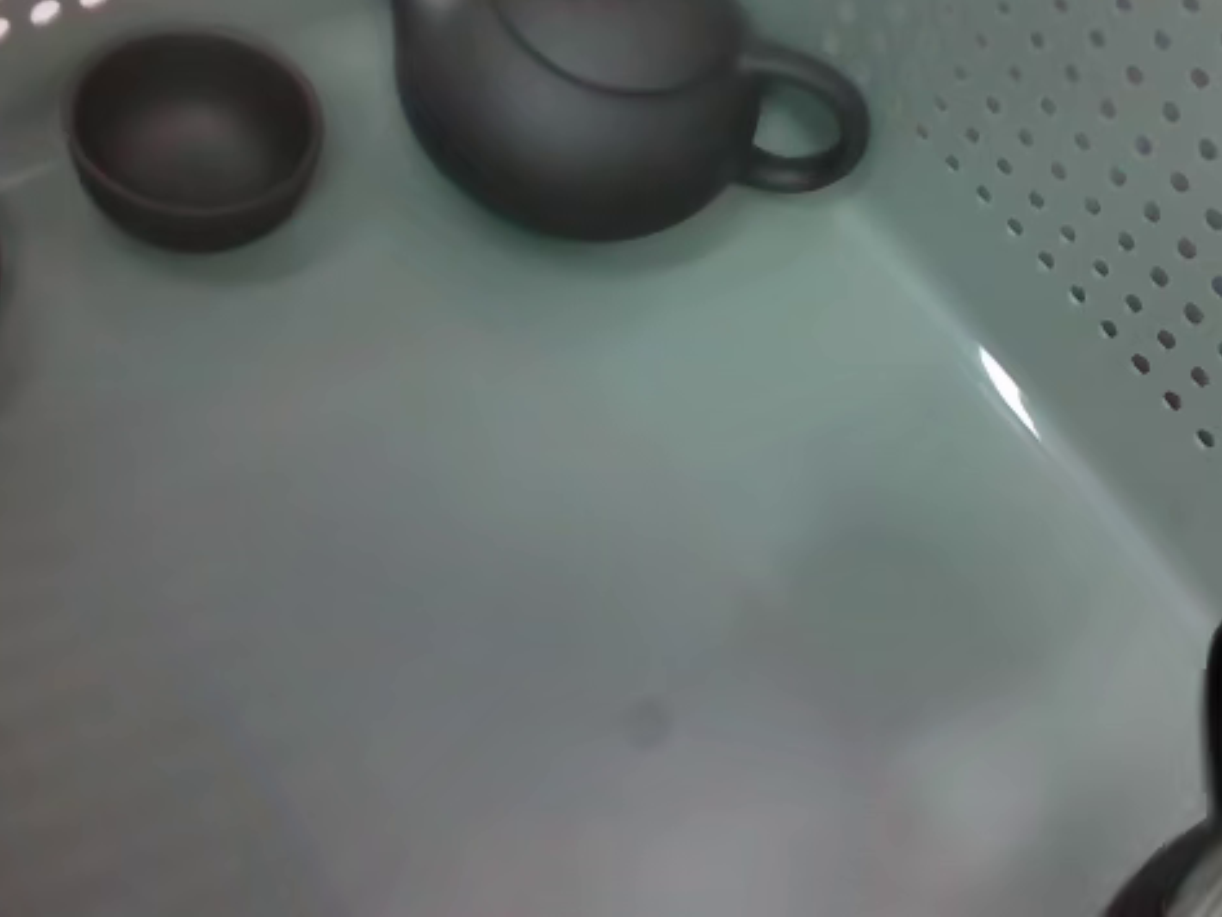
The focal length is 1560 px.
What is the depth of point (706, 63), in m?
0.332
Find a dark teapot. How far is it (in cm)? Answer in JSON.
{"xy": [582, 65], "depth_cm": 31.7}
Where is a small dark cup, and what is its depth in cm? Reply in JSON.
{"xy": [197, 130], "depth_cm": 31.6}
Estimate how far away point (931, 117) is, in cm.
34.4
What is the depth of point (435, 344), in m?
0.327
